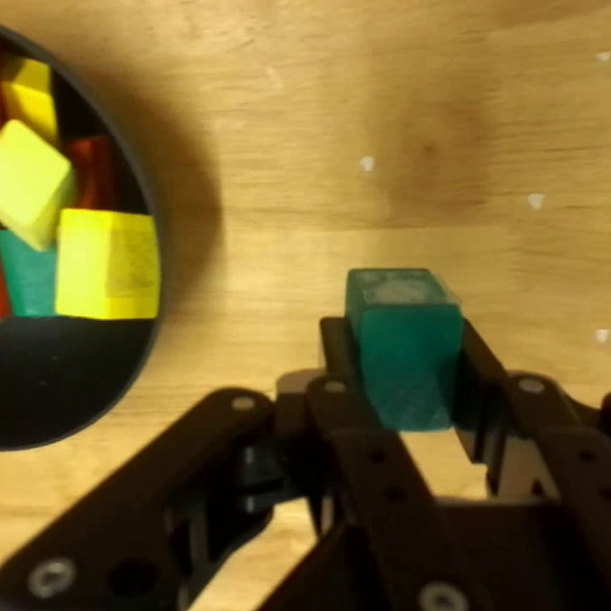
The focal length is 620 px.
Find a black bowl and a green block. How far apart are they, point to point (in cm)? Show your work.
Black bowl: pixel (2, 385), depth ~ 29.1 cm
Green block: pixel (409, 374), depth ~ 14.8 cm
Gap in the image plane ~ 16.5 cm
Depth gap = 29.1 - 14.8 = 14.3 cm
Distance = sqrt(gap in the image plane**2 + depth gap**2) = sqrt(16.5**2 + 14.3**2) = 21.8 cm
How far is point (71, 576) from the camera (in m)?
0.078
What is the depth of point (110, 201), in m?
0.277
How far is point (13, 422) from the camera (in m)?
0.273
